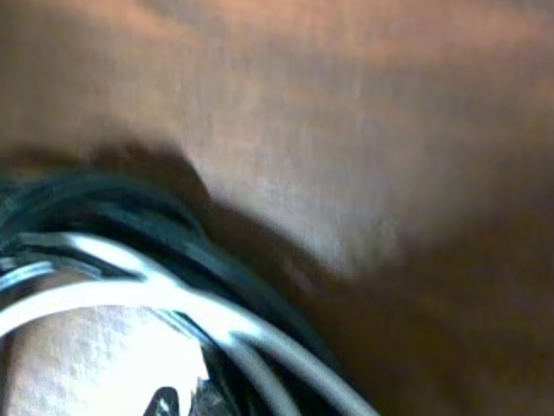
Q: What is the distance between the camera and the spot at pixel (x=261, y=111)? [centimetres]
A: 10.6 centimeters.
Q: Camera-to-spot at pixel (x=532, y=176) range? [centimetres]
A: 9.5 centimeters.
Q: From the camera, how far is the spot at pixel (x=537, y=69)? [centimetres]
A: 9.5 centimeters.
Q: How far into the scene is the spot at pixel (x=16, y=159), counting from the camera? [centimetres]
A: 12.1 centimeters.
